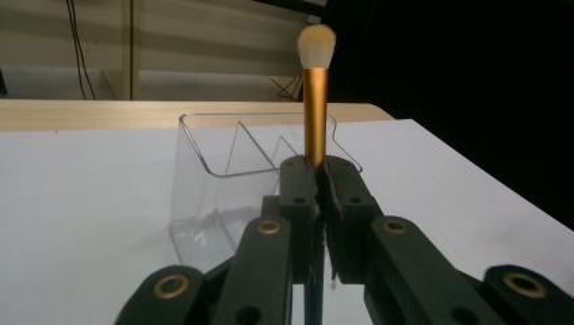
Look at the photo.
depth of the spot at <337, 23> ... 133 cm.
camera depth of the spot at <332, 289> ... 24 cm.
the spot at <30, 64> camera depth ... 111 cm.
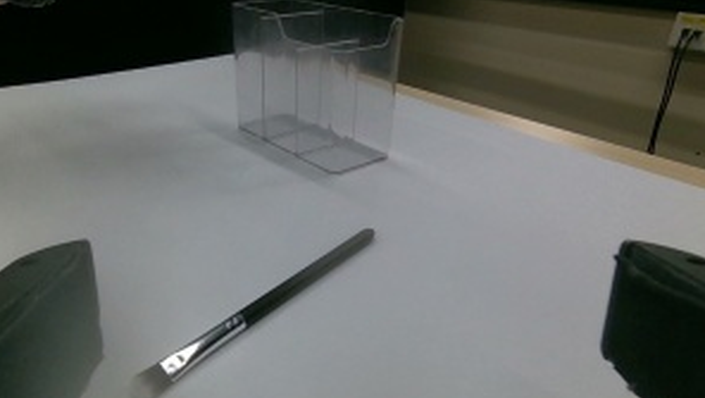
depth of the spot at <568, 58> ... 149 cm.
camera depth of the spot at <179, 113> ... 46 cm.
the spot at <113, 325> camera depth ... 21 cm.
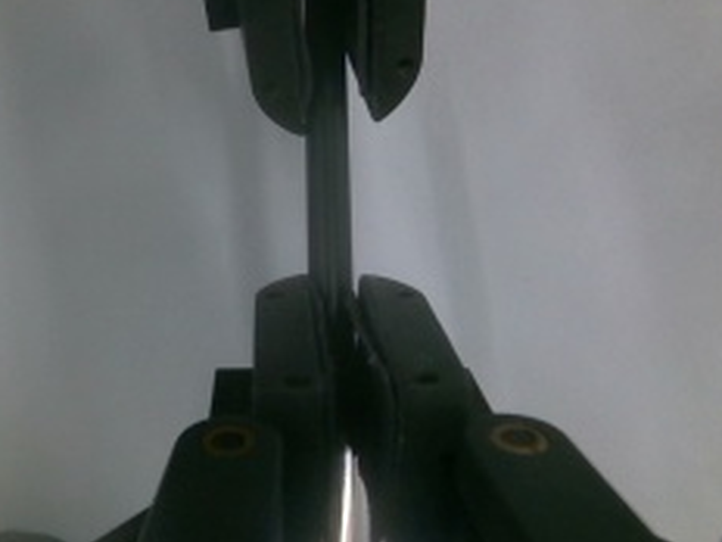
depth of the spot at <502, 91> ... 18 cm.
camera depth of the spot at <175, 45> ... 17 cm.
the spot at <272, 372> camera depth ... 8 cm.
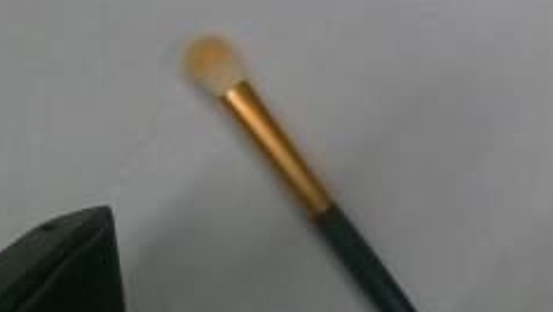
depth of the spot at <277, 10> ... 13 cm.
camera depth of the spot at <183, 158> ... 12 cm.
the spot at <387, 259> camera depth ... 13 cm.
